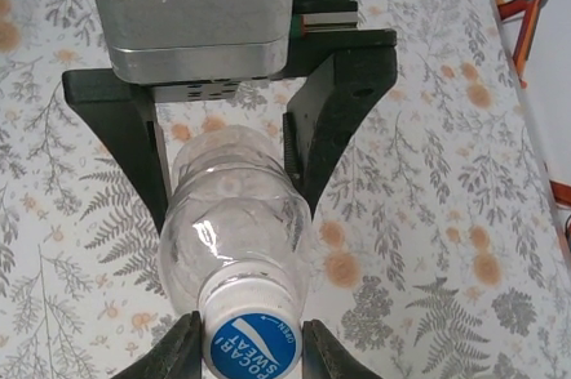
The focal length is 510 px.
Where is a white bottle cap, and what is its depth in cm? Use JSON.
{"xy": [252, 338], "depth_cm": 14.2}
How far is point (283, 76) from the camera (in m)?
0.199
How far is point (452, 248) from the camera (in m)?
0.610
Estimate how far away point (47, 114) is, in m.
0.513
